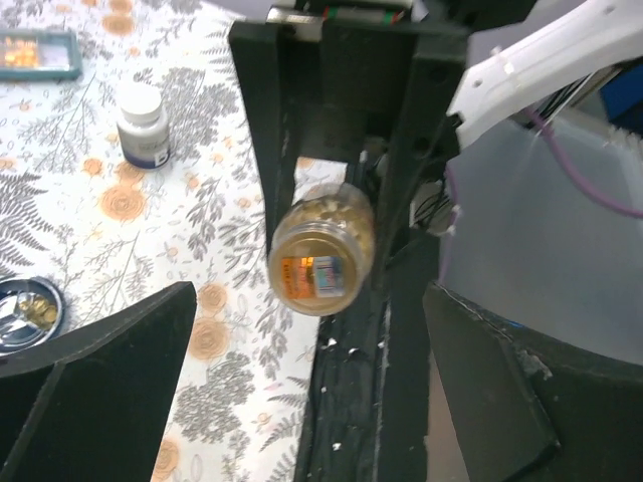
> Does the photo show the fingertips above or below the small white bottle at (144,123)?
below
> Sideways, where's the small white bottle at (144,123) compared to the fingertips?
16.4 cm left
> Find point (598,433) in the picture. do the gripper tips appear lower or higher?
higher
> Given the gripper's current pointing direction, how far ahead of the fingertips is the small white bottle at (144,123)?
around 25.0 cm
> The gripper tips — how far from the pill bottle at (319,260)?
around 1.7 cm
